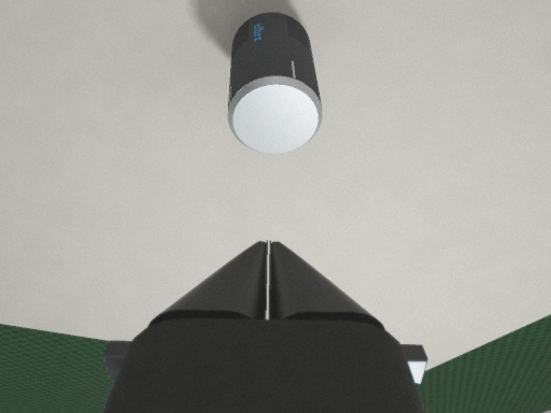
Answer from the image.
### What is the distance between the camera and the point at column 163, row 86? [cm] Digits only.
42

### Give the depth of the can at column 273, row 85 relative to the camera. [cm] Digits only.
30

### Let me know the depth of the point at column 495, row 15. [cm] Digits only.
37

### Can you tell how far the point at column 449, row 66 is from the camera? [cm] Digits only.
41

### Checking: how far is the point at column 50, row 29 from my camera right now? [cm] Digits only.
37

